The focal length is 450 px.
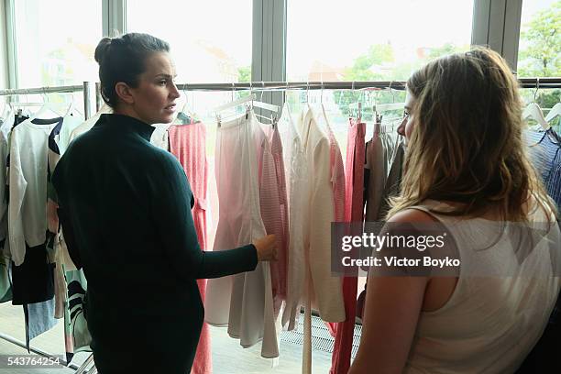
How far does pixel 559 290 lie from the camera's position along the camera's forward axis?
84 cm

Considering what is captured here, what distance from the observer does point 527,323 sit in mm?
788

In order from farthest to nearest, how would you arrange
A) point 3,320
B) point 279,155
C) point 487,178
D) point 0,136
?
1. point 3,320
2. point 0,136
3. point 279,155
4. point 487,178

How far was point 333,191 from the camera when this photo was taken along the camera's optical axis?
142 cm

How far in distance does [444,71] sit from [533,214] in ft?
0.99

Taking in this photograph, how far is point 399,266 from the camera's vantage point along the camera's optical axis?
0.73 metres

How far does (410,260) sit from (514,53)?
176cm

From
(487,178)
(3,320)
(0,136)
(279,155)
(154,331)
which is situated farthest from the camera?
(3,320)

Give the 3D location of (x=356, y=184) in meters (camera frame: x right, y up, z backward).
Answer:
(0.24, 0.01, -1.42)

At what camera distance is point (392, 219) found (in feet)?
2.43

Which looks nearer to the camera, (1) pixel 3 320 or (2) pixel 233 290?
(2) pixel 233 290

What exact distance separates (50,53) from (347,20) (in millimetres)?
2463

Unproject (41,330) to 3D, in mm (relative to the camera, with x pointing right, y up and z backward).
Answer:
(-1213, -729, -2268)

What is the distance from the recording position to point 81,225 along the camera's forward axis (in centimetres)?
125

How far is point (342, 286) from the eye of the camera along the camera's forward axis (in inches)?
57.0

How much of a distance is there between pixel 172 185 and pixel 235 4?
1.98 m

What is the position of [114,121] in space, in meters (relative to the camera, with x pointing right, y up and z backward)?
(-0.45, 0.18, -1.21)

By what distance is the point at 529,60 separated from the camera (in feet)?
6.81

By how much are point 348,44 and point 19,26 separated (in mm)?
2876

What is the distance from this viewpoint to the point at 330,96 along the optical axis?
2523 mm

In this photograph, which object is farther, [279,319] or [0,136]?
[0,136]

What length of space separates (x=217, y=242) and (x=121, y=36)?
2.38 feet

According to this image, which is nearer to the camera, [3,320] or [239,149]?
[239,149]
